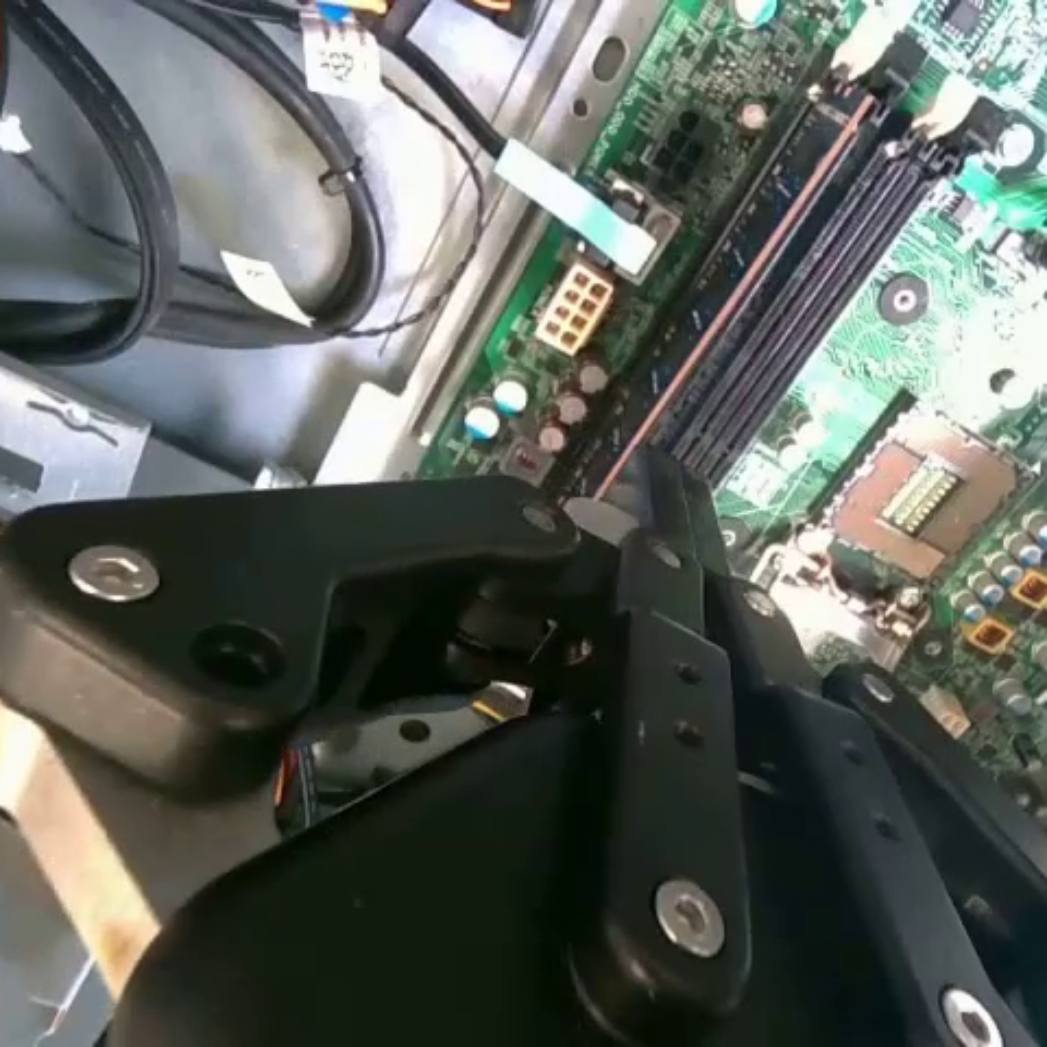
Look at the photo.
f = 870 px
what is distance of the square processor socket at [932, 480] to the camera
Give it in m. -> ~0.23 metres
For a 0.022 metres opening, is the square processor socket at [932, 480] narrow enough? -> no
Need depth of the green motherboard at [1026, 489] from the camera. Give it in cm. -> ~23 centimetres
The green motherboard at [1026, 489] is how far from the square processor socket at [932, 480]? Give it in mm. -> ~27 millimetres
